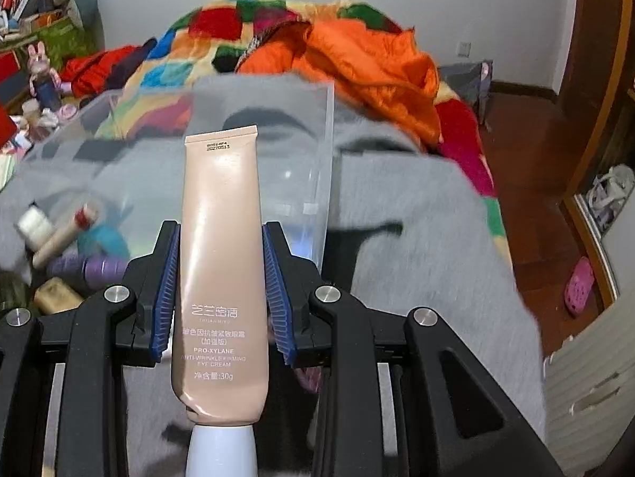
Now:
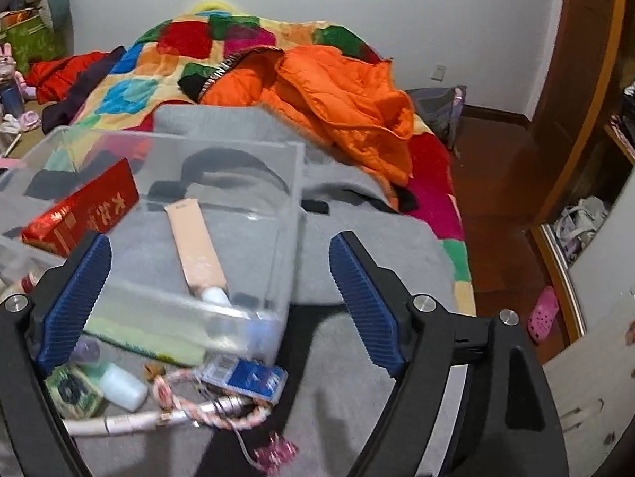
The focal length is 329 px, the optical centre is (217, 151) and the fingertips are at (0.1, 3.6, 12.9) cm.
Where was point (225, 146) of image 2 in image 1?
[262, 105]
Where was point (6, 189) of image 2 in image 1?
[54, 156]
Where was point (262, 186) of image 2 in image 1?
[297, 137]
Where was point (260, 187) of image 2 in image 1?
[296, 138]
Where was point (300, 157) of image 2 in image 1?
[331, 101]
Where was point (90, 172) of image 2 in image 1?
[136, 140]
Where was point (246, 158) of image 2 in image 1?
[281, 116]
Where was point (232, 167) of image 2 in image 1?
[269, 125]
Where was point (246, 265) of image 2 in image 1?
[286, 199]
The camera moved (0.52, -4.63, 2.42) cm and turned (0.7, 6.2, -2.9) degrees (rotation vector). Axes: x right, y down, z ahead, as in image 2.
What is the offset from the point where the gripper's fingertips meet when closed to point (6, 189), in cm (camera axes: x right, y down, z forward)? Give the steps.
Same point in image 1: (54, 156)
Lens distortion: too large to triangulate
Estimated depth ≈ 25.5 cm
Right of the camera ≈ -19.3 cm
Down from the camera ≈ 3.5 cm
Offset = (right, down, depth) − fingertips = (-19.3, 3.5, 25.5) − (0.1, 3.6, 12.9) = (-19.4, -0.1, 12.6) cm
Between the fingers? no
